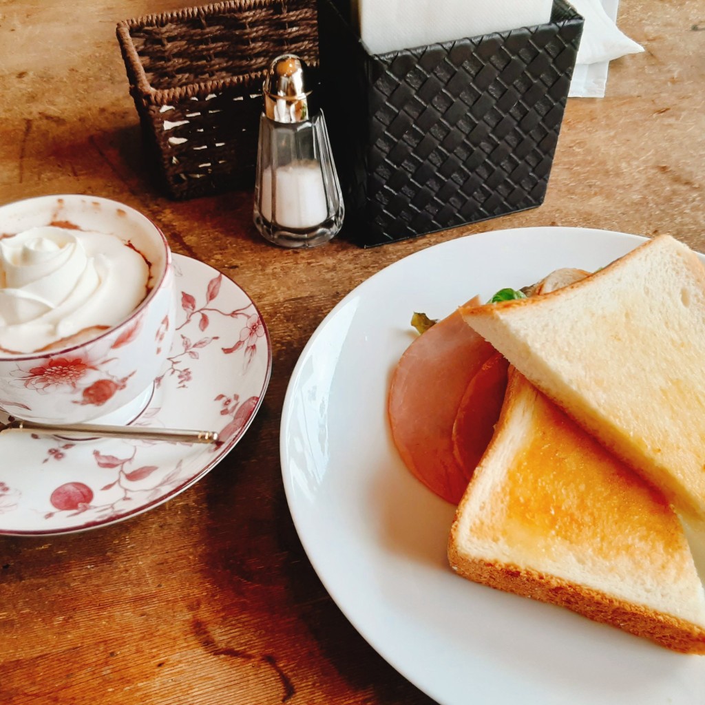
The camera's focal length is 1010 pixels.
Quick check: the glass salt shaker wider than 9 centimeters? no
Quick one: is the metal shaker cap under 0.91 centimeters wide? no
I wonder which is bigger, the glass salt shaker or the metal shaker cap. glass salt shaker
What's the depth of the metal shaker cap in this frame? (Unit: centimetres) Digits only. 44.1
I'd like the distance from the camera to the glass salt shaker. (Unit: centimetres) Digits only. 46.6
